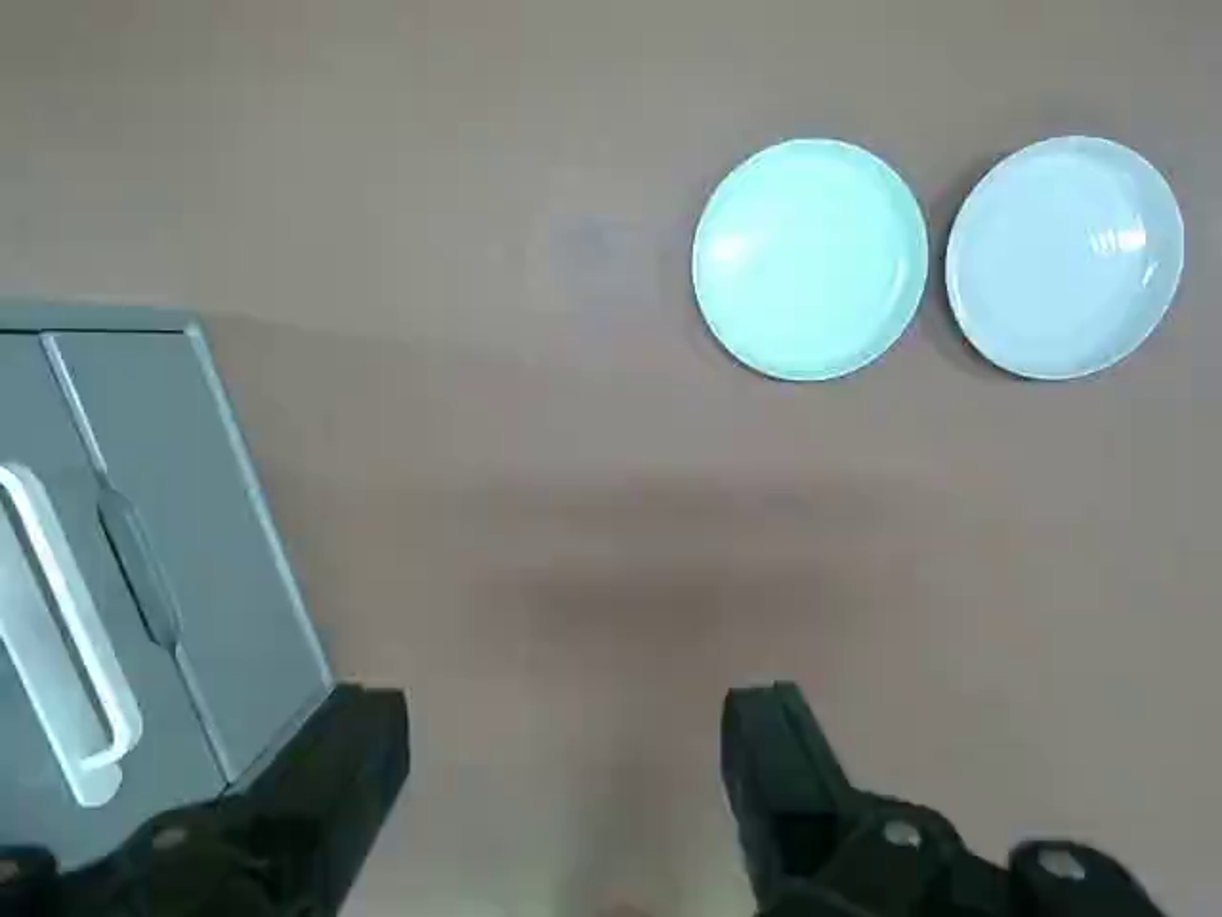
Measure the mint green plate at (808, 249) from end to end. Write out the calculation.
Real size ≈ 18.4 cm
Edge pixels: (810, 140), (810, 379)
Size in pixels = 379 - 140 = 239 px
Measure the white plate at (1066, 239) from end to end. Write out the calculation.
Real size ≈ 18.5 cm
Edge pixels: (1065, 138), (1065, 377)
Size in pixels = 377 - 138 = 239 px
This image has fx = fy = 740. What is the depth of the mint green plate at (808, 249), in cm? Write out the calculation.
Depth = focal length · real size / size in pixels = 740 · 18.4 / 239 = 57.0 cm
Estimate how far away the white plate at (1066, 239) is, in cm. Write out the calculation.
Depth = focal length · real size / size in pixels = 740 · 18.5 / 239 = 57.3 cm
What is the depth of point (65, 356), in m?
0.46
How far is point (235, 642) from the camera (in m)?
0.54
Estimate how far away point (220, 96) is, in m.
0.58
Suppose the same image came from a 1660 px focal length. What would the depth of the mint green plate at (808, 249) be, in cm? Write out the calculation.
Depth = focal length · real size / size in pixels = 1660 · 18.4 / 239 = 127.8 cm
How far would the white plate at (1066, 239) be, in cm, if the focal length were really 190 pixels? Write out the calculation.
Depth = focal length · real size / size in pixels = 190 · 18.5 / 239 = 14.7 cm
